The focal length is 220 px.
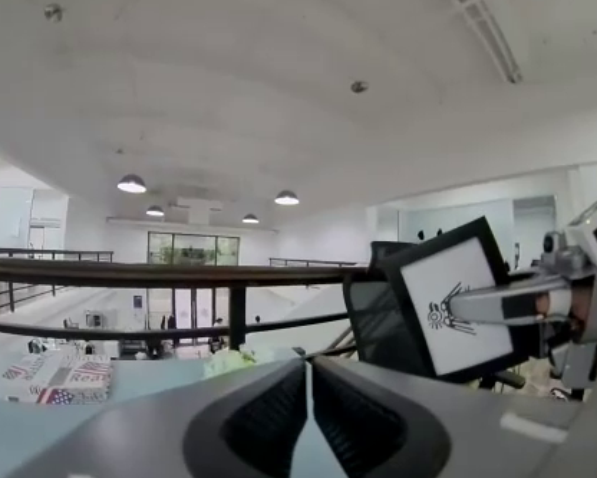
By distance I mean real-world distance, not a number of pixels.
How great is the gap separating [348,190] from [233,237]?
3.557 m

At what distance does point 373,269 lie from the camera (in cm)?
85.0

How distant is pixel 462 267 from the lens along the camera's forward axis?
17.0 cm

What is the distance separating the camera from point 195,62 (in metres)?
2.247

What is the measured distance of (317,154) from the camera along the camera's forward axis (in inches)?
182.98

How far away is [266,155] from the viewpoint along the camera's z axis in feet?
15.186

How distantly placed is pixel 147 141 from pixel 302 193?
3.756 m

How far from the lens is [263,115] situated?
3434 mm

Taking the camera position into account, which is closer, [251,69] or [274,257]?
[251,69]

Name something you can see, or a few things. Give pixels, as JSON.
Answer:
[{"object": "dark railing", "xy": [53, 270]}]

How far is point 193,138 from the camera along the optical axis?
3788mm

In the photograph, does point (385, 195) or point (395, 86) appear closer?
point (395, 86)

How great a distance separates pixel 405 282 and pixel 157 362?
629mm

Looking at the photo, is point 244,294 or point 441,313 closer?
point 441,313

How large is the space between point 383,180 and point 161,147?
4382 millimetres

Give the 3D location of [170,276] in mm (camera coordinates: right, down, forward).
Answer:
(-397, 112, 604)

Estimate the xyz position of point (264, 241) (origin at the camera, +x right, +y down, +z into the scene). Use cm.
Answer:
(-98.7, 7.9, 625.7)

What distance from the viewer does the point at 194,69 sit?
2.354 m
